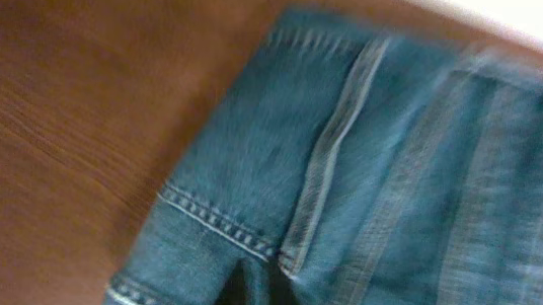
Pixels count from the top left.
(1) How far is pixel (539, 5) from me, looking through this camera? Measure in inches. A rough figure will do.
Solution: Its depth is about 9 inches.
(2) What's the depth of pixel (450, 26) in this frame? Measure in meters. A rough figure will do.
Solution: Somewhere near 0.27 meters.
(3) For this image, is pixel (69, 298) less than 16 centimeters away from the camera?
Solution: no
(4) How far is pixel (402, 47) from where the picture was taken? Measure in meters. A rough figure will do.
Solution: The camera is 0.21 meters from pixel (402, 47).
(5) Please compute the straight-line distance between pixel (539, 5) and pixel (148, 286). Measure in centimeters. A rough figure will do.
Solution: approx 31 centimeters
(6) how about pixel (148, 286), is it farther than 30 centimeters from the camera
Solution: no
